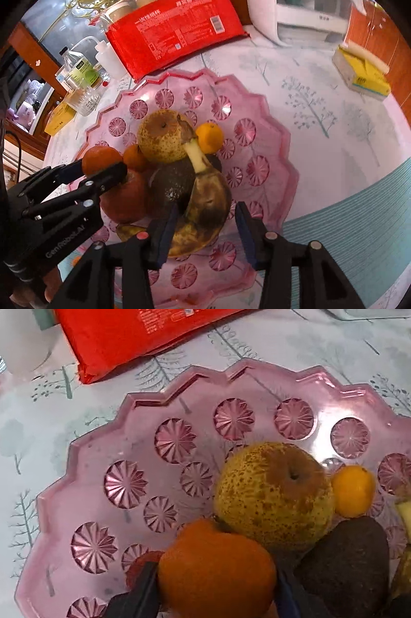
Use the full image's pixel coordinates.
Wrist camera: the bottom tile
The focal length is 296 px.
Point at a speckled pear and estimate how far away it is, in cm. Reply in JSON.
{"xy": [272, 496], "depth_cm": 14.9}
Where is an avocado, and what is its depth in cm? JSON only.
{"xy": [350, 574], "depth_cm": 13.9}
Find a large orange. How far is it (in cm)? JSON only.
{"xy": [215, 582], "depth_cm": 9.4}
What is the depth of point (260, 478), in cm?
15.2
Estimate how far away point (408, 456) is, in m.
0.175
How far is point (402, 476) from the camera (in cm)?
17.9
